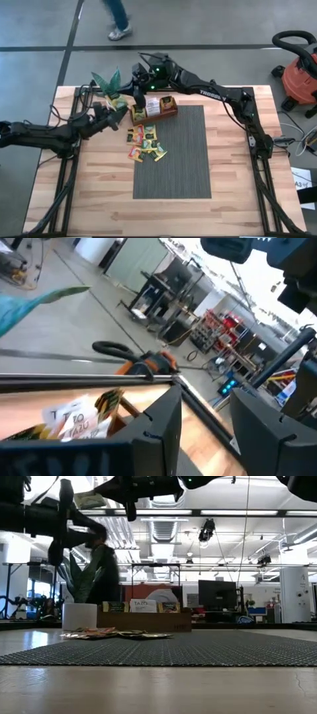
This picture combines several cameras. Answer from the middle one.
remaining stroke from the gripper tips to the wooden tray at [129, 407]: 0.231 m
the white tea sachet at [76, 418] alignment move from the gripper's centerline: left: 0.152 m, down: 0.104 m
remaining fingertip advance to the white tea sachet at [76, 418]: 0.127 m
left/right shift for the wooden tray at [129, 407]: left: 0.118 m
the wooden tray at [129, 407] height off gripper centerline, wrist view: down: 0.155 m
